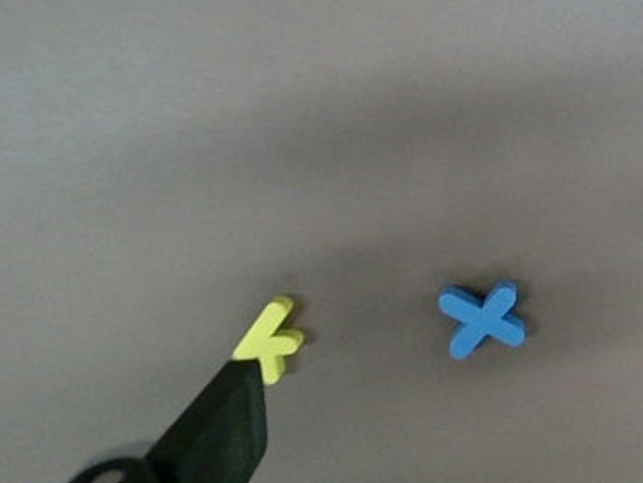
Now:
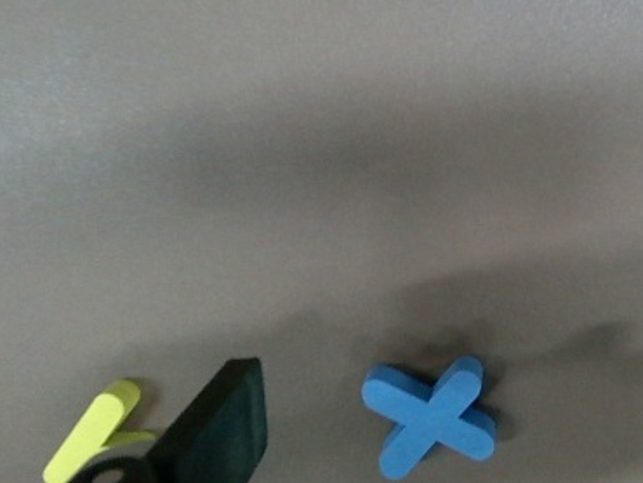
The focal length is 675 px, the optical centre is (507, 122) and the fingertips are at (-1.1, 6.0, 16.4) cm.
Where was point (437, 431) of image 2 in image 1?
[487, 327]
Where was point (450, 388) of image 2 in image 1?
[496, 299]
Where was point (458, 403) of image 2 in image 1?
[501, 308]
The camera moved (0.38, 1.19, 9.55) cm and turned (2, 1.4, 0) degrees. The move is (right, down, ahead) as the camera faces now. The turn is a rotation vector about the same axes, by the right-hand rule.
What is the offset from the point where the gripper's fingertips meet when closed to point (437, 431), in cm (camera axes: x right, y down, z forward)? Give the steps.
In image 1: (487, 327)
Lens distortion: small
With the camera's turn undone = (487, 327) rotated by (-2, -1.4, 0) degrees = (470, 353)
Shift in y = 353 - 431 = -78 px
Pixels from centre = 353 - 122 = 231 px
Depth = (focal length * move down - pixels from centre * move ahead) / shift = (675 * 1.19 - 231 * 9.55) / (-78) = (803.25 - 2206.05) / (-78) = -1402.8 / (-78) = 18.0 cm
Right of the camera = (x - centre x) * depth / focal length = (437 - 507) * 18.0 / 675 = -1.9 cm
Down from the camera = (y - centre y) * depth / focal length = (431 - 122) * 18.0 / 675 = 8.2 cm
Offset = (right, down, depth) - fingertips = (-1.9, 8.2, 18.0) - (-1.1, 6.0, 16.4) = (-0.8, 2.2, 1.6) cm
Between the fingers? no
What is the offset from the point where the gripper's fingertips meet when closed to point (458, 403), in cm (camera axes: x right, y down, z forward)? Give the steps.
In image 1: (501, 308)
Lens distortion: small
With the camera's turn undone = (501, 308) rotated by (-2, -1.4, 0) degrees = (484, 334)
Shift in y = 334 - 403 = -69 px
Pixels from centre = 334 - 122 = 212 px
Depth = (focal length * move down - pixels from centre * move ahead) / shift = (675 * 1.19 - 212 * 9.55) / (-69) = (803.25 - 2024.6) / (-69) = -1221.35 / (-69) = 17.7 cm
Right of the camera = (x - centre x) * depth / focal length = (458 - 507) * 17.7 / 675 = -1.3 cm
Down from the camera = (y - centre y) * depth / focal length = (403 - 122) * 17.7 / 675 = 7.4 cm
Offset = (right, down, depth) - fingertips = (-1.3, 7.4, 17.7) - (-1.1, 6.0, 16.4) = (-0.2, 1.4, 1.3) cm
Between the fingers? maybe
